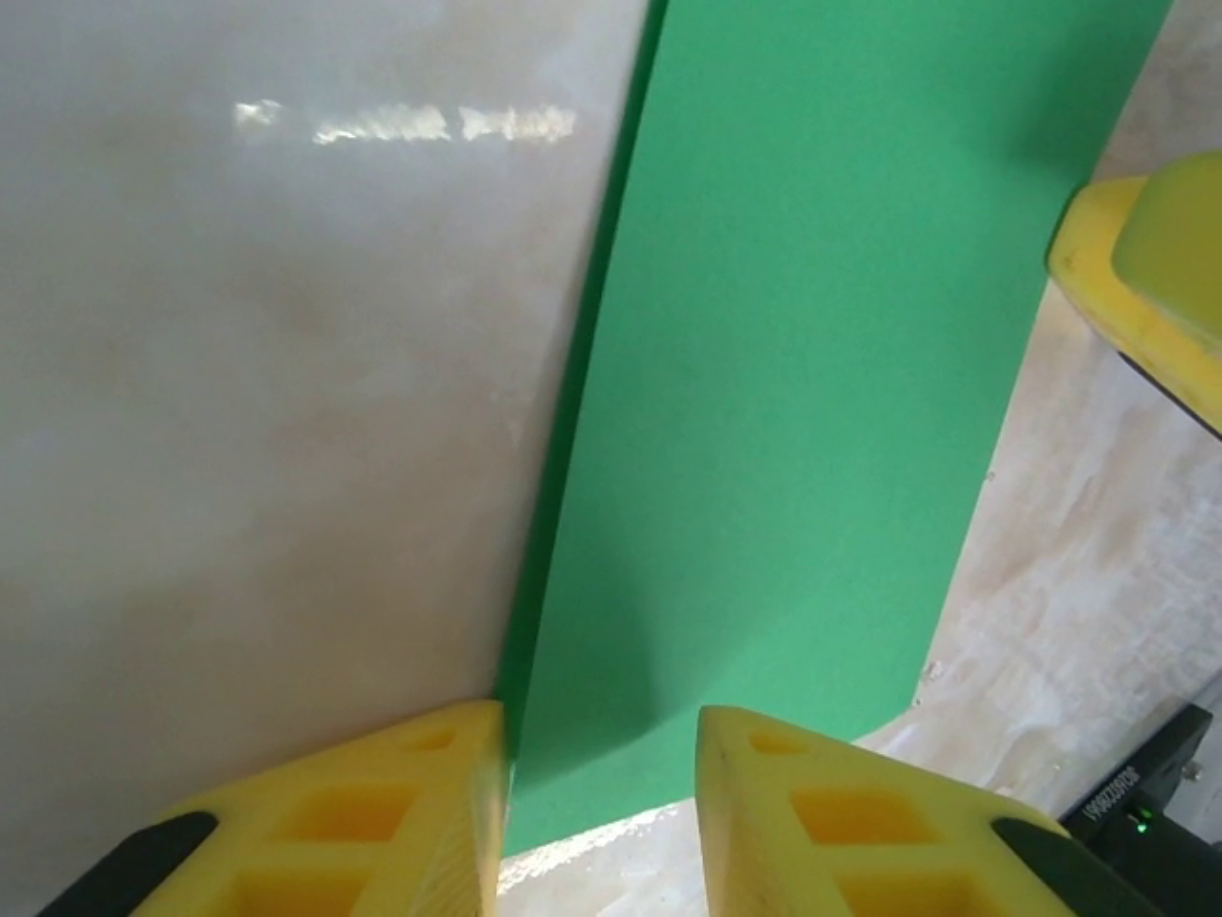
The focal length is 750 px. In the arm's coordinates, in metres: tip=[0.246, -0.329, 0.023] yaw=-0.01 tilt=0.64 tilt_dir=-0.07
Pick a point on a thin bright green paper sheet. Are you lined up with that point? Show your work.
Thin bright green paper sheet: at (854, 170)
Going straight down, the gripper lands at: (575, 707)
Error right in the picture ~ 0.043 m
Error up in the picture ~ 0.062 m
Picture right, in the arm's axes = (cos(yaw), sin(yaw)) = (cos(-0.01), sin(-0.01)) = (1.000, -0.010)
Picture up, in the arm's axes = (-sin(yaw), cos(yaw)) = (0.010, 1.000)
Move = error right * picture right + error up * picture up = 0.043 * (1.000, -0.010) + 0.062 * (0.010, 1.000) = (0.044, 0.062) m
New position = tip + move = (0.246, -0.329) + (0.044, 0.062) = (0.290, -0.267) m
Distance to move = sqrt(0.044**2 + 0.062**2) = 0.076 m
Lined up (within 0.02 m)? 0.076 >= 0.02, so no
